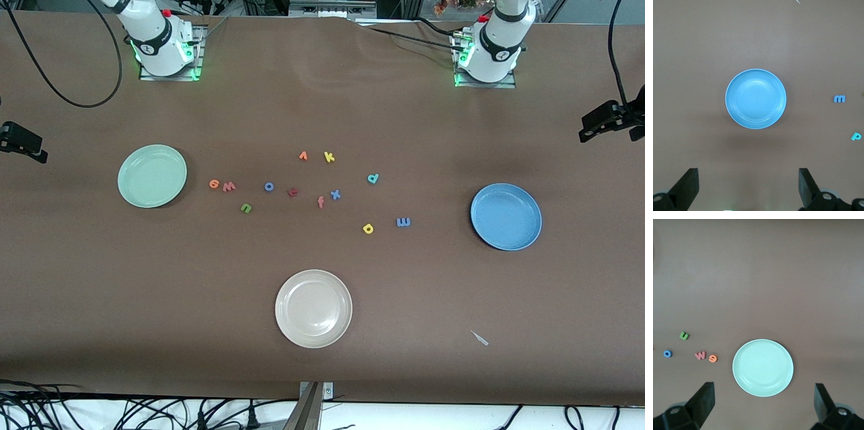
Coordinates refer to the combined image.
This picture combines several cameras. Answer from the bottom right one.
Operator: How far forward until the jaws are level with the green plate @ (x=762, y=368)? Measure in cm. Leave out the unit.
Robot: 39
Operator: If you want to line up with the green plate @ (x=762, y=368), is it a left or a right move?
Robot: left
